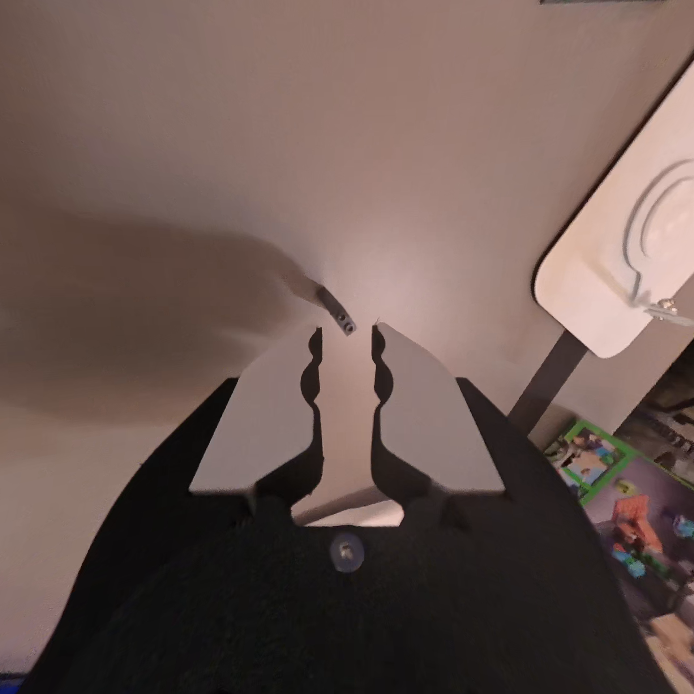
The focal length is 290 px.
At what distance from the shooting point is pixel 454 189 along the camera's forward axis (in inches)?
7.61

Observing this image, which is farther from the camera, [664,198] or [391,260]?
[664,198]

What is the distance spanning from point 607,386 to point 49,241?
0.491 m

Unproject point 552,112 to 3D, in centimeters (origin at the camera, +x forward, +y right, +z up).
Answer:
(19.0, 13.4, 15.3)

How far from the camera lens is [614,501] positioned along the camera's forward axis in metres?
0.283

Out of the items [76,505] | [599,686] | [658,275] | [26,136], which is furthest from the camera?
[658,275]

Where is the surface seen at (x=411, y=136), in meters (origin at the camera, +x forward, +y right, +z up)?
(0.174, 0.038, 0.126)

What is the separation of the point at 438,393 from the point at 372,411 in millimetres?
168

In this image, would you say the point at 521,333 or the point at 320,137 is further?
the point at 521,333

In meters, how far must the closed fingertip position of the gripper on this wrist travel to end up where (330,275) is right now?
0.065

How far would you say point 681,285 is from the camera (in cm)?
28.5

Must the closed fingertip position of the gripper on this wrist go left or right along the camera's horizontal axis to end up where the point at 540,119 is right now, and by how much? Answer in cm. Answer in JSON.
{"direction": "right", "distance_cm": 12.6}

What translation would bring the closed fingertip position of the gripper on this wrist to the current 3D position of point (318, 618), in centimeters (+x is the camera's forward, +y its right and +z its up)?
(-10.2, -0.4, -4.8)

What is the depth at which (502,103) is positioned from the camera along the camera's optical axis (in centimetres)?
18.0

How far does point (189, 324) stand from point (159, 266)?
3.7cm

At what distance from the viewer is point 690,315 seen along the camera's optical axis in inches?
12.44

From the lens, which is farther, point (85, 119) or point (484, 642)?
point (85, 119)

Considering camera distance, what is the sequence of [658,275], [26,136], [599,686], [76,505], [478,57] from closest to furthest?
[599,686] → [26,136] → [478,57] → [76,505] → [658,275]

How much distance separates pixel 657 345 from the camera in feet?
1.059

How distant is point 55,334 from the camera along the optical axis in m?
0.165

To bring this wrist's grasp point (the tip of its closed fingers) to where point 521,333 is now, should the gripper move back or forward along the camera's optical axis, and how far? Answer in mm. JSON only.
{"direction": "forward", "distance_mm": 117}

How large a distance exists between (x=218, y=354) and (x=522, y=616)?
19.2 cm

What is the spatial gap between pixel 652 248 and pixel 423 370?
0.950 feet

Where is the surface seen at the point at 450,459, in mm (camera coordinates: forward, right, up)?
(69, 25, -27)

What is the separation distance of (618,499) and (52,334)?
0.470 metres

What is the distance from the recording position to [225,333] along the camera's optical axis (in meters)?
0.191

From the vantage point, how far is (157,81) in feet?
0.446
